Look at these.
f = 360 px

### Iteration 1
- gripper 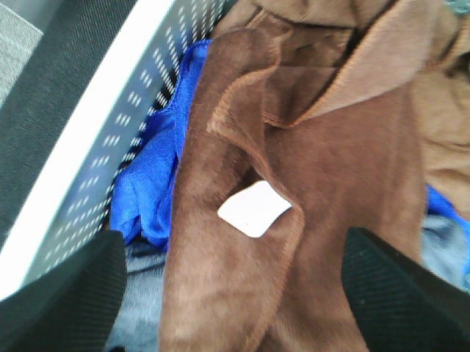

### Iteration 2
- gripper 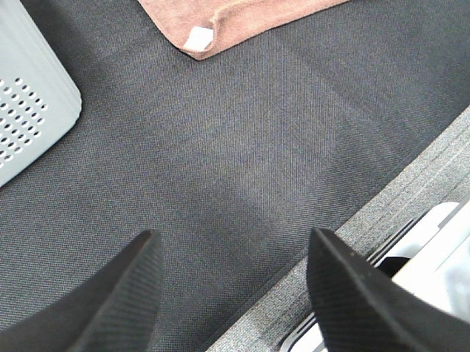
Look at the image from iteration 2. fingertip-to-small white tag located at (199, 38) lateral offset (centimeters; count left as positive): 3
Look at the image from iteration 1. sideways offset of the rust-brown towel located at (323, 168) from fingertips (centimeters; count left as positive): -5
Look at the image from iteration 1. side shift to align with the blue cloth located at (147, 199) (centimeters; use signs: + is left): 5
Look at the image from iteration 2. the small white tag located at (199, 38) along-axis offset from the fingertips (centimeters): 32
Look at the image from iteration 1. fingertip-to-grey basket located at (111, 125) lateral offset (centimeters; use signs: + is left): 5
